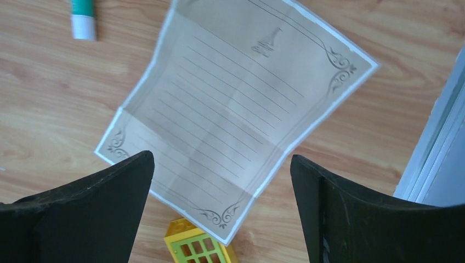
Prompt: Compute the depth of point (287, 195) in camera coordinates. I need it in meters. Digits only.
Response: 0.292

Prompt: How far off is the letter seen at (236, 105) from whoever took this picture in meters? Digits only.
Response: 0.262

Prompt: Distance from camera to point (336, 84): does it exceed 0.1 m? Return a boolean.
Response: True

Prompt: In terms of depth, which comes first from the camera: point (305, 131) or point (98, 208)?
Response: point (98, 208)

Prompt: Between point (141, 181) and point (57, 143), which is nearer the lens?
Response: point (141, 181)

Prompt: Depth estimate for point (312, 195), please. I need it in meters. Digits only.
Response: 0.105

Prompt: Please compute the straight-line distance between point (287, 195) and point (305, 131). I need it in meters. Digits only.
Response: 0.088

